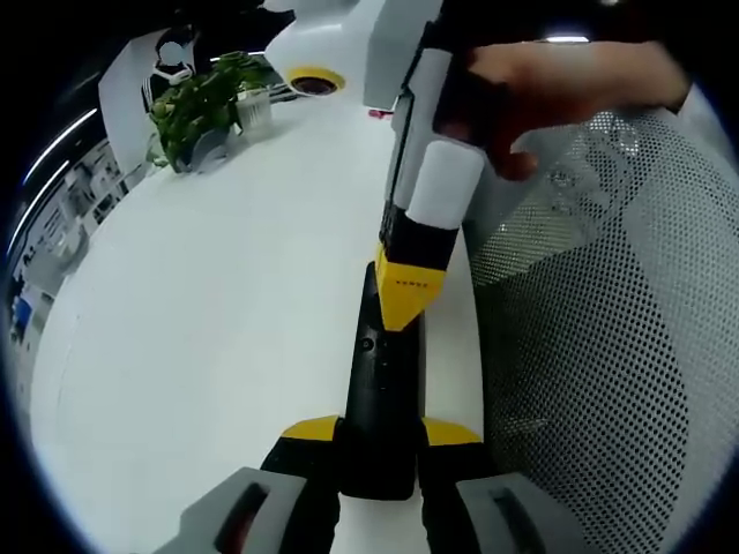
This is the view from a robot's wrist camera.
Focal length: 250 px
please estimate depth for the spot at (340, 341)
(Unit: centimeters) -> 15.5
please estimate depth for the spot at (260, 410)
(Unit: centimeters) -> 12.6
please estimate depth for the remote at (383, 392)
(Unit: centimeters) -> 12.2
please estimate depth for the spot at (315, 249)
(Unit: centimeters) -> 20.6
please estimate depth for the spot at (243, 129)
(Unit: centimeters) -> 42.6
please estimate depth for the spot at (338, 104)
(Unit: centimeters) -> 70.2
